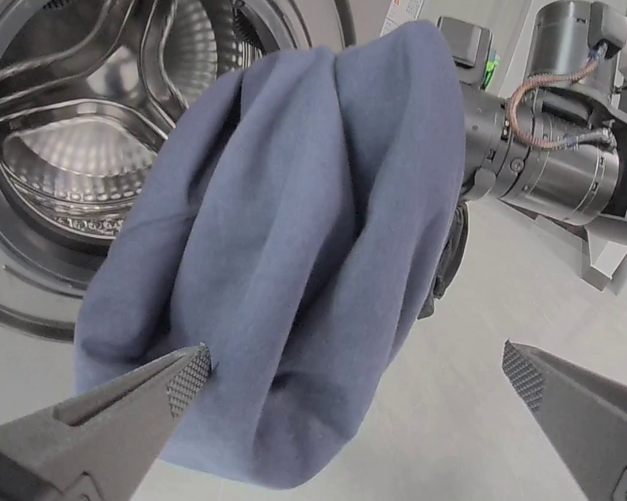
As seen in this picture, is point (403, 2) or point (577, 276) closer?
point (403, 2)

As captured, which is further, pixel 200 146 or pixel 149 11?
pixel 149 11

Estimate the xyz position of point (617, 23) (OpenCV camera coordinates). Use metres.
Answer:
(0.158, -0.112, 0.088)

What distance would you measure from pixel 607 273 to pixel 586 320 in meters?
0.529

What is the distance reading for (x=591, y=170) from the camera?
0.125 m

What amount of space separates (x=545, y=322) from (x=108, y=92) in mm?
1412

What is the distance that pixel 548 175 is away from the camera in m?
0.130

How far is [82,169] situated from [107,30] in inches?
8.93

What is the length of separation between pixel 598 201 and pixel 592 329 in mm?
1366

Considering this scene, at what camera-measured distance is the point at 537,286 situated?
3.928 feet

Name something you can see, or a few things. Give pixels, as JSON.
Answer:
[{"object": "hanging garment", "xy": [302, 213]}]

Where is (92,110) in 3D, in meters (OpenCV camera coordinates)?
(-0.357, -0.204, 0.411)

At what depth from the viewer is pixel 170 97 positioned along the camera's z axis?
46.9 centimetres

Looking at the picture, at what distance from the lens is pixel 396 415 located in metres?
0.607

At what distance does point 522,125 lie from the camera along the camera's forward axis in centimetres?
12.3

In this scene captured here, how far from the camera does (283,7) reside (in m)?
0.229

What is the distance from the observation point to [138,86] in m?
0.426

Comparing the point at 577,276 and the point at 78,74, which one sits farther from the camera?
the point at 577,276
